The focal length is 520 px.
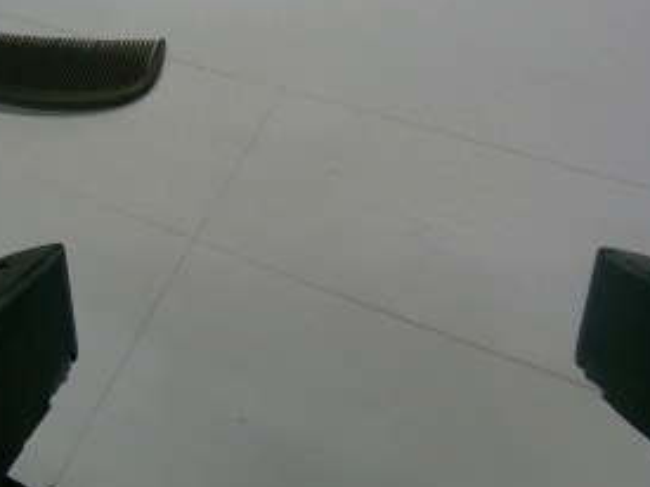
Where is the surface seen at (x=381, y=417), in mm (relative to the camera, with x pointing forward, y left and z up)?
(184, -19, -61)

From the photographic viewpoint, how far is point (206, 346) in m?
0.194

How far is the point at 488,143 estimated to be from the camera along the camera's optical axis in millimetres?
240

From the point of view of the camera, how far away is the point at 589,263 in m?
0.212

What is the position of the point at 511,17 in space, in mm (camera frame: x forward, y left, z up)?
(277, -97, 119)

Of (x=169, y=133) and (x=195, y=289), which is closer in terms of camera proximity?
(x=195, y=289)

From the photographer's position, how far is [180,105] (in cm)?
25.1

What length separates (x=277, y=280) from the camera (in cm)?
20.7

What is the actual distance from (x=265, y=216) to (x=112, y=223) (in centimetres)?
6.8

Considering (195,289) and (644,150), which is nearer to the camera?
(195,289)

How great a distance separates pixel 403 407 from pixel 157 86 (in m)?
0.194

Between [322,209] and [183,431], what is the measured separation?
10.5 centimetres

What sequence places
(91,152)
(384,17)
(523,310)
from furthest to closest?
(384,17) → (91,152) → (523,310)

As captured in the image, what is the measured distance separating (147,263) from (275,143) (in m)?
0.081

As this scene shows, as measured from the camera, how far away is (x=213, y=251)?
0.213 meters

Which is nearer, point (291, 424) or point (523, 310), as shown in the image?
point (291, 424)

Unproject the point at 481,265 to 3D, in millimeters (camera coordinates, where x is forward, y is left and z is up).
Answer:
(211, -61, -9)

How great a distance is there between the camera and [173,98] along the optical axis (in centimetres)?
25.3

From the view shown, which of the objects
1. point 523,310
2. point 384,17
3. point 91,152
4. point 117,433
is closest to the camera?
point 117,433

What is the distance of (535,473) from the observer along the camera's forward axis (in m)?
0.177

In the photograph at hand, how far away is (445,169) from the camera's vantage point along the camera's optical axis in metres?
0.233

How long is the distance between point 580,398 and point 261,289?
121mm
